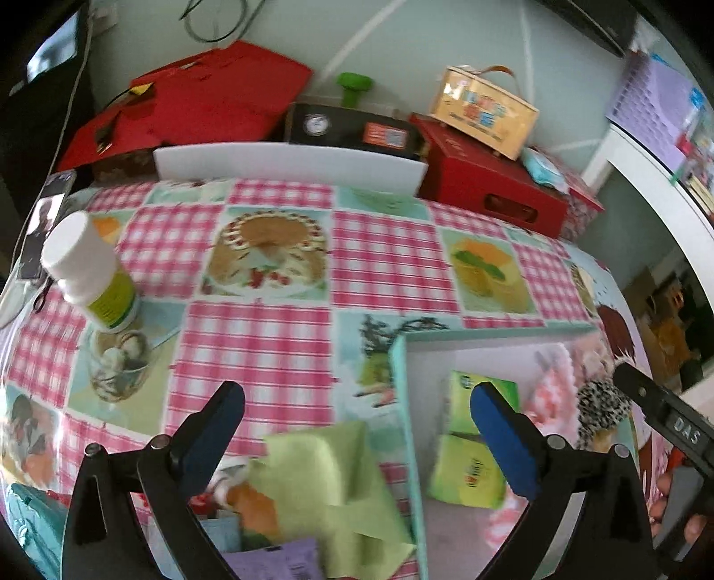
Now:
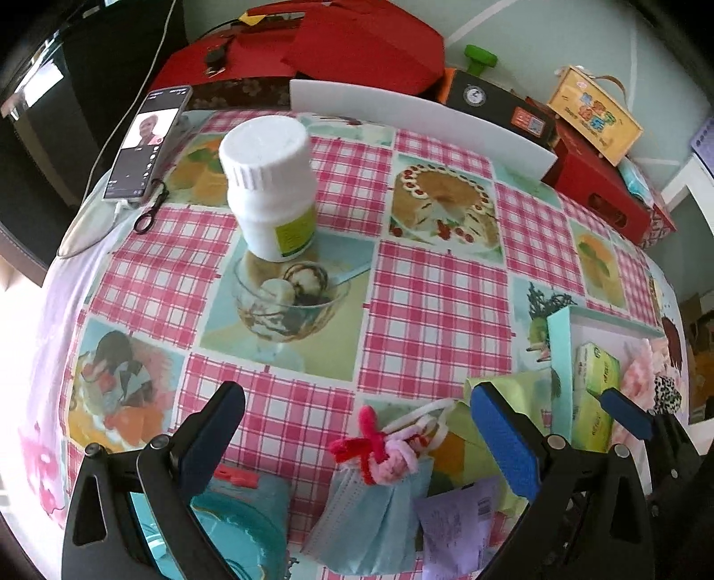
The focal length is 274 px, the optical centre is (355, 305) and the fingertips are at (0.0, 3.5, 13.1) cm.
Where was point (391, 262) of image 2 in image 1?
[198, 321]
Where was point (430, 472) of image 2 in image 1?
[236, 530]
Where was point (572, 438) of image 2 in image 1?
[429, 496]
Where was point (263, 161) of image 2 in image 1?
[58, 260]
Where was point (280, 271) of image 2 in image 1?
[116, 340]
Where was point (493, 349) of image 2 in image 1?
[306, 399]
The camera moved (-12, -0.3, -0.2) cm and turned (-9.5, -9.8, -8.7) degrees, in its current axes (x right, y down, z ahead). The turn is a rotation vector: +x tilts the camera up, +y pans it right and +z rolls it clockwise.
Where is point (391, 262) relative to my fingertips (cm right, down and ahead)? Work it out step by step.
Same point in image 1: (198, 321)
Lens distortion: too large to triangulate
Depth ≈ 21.7 cm
Right of the camera = (x − centre x) × depth / focal length = (391 − 355) × 21.7 / 274 = 2.9 cm
Down from the camera = (y − centre y) × depth / focal length = (262 − 305) × 21.7 / 274 = -3.4 cm
From the fingertips = (right, down, depth) − fingertips = (2.9, -3.4, 21.7) − (0.0, 3.5, 13.1) = (2.9, -6.9, 8.6) cm
Between the fingers? no
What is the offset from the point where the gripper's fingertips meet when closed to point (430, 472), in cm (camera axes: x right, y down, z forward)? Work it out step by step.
Same point in image 1: (236, 530)
Lens distortion: too large to triangulate
Depth ≈ 15.1 cm
Right of the camera ≈ 5.0 cm
Down from the camera ≈ 11.0 cm
From the fingertips = (right, down, depth) − fingertips = (5.0, 11.0, 15.1) − (0.0, 3.5, 13.1) = (5.0, 7.5, 2.0) cm
Between the fingers? no
